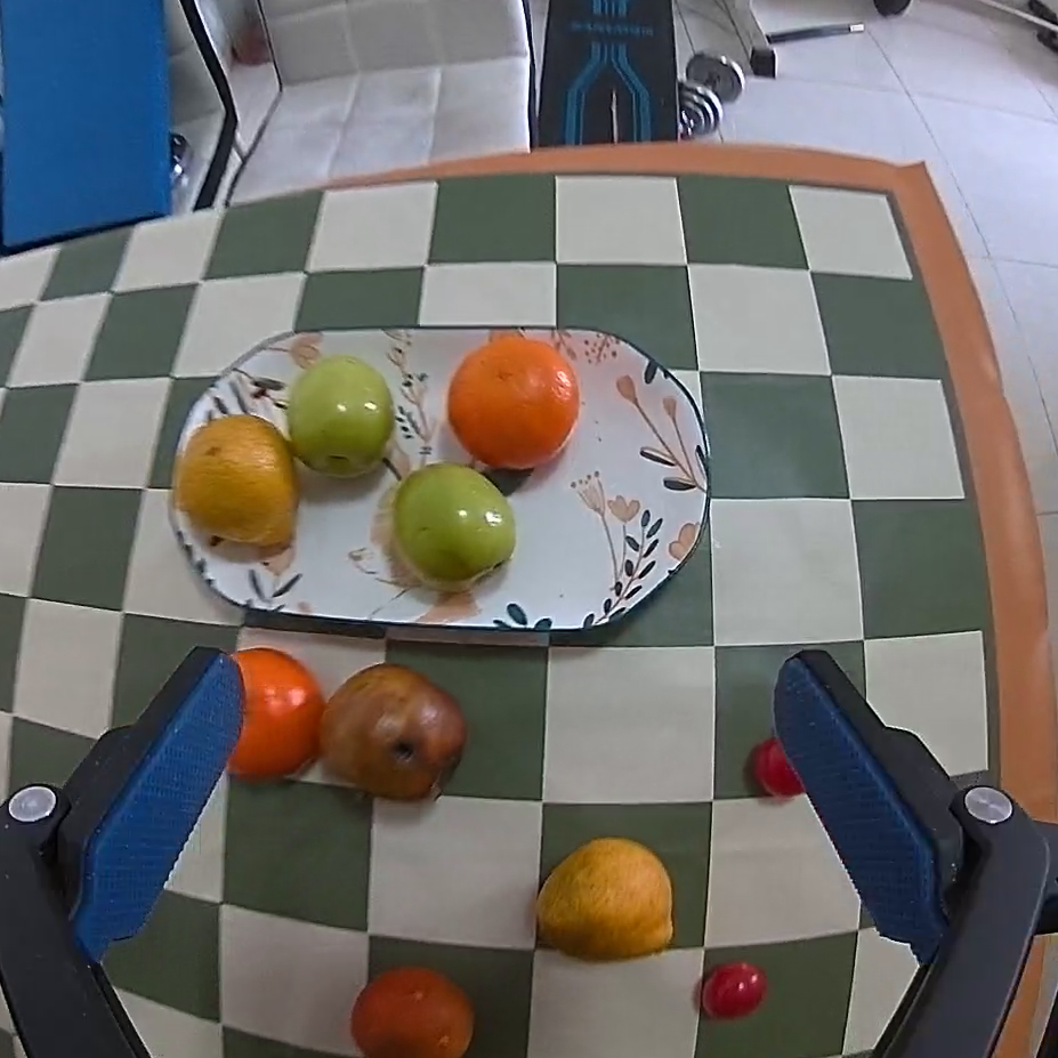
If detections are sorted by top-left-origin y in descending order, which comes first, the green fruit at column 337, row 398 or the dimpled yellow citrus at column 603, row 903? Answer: the dimpled yellow citrus
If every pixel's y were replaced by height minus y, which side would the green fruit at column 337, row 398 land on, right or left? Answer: left
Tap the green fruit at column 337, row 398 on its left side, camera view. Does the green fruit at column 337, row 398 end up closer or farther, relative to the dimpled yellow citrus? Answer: closer
